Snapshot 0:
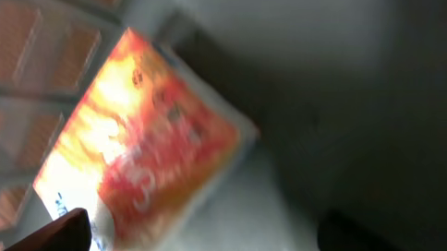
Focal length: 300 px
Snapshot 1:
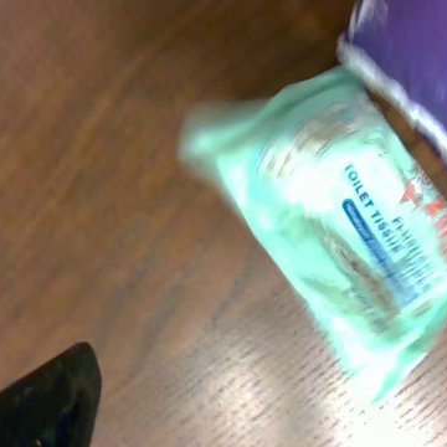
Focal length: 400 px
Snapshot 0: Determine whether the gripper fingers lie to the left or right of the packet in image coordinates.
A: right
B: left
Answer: A
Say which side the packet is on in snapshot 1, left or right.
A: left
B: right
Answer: B
